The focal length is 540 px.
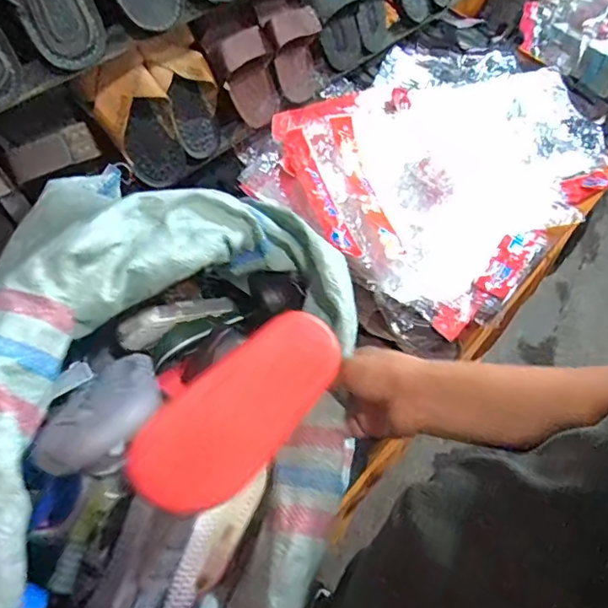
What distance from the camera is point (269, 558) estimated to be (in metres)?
0.475

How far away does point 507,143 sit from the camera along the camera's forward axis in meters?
1.012

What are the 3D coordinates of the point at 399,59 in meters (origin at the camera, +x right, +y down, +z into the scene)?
(0.184, -0.473, 1.020)

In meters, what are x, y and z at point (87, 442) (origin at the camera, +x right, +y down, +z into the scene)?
(-0.155, 0.098, 0.397)

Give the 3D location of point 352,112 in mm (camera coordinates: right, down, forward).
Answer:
(85, -333, 924)

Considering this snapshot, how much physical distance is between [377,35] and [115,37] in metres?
0.571

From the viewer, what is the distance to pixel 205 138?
81.8 cm

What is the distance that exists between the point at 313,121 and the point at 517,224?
0.387 meters

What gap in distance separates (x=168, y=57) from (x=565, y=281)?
1519mm

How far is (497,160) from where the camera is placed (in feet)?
3.215

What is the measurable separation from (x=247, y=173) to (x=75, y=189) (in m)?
0.292

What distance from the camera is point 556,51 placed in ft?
5.182

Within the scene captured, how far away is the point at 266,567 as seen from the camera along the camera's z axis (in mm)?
471

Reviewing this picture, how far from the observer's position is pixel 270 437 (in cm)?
47.4

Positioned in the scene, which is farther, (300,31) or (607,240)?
(607,240)

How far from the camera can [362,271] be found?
810mm

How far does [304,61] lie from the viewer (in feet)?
2.963

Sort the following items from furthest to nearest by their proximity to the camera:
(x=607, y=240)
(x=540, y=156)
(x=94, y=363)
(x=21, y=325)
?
(x=607, y=240) > (x=540, y=156) > (x=94, y=363) > (x=21, y=325)

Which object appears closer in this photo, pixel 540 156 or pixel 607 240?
pixel 540 156

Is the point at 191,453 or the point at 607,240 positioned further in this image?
the point at 607,240

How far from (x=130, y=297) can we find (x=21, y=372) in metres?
0.112

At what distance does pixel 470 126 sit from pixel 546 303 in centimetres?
97.3

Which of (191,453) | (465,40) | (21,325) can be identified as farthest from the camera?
(465,40)
